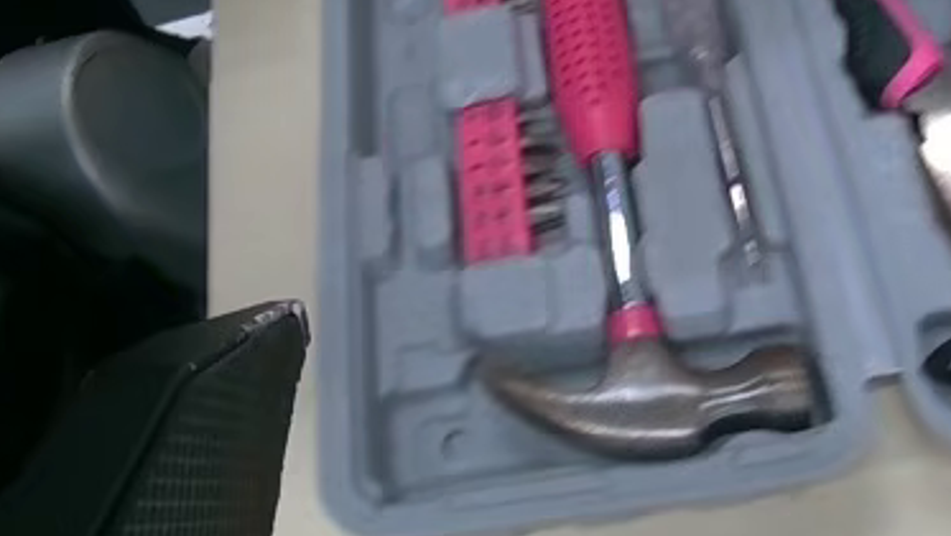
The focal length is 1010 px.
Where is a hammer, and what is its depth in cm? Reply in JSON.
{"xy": [651, 407], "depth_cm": 21.8}
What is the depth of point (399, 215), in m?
0.26
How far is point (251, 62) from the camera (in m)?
0.30
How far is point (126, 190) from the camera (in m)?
0.39
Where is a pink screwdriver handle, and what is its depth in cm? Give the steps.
Location: (582, 6)
Endpoints: (540, 20), (623, 6)
Apparent size = √((623 - 540)² + (20 - 6)²) = 84 px
Real size ≈ 2.2 cm
Distance from the camera = focal length × real size / apparent size = 1010 × 2.2 / 84 = 26.5 cm
